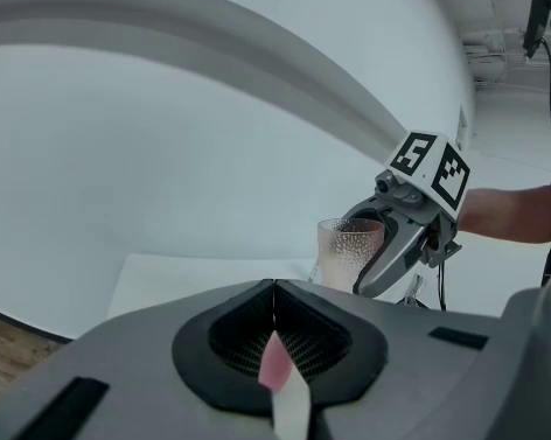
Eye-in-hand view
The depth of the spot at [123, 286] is 35.4 centimetres.
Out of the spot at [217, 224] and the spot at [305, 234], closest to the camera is the spot at [217, 224].
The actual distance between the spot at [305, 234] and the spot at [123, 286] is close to 68.8 centimetres.
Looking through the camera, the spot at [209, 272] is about 53.8 centimetres away.
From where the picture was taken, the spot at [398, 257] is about 15.0 centimetres away.
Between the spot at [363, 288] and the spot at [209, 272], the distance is 49.1 centimetres.
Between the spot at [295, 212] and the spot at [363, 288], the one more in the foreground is the spot at [363, 288].
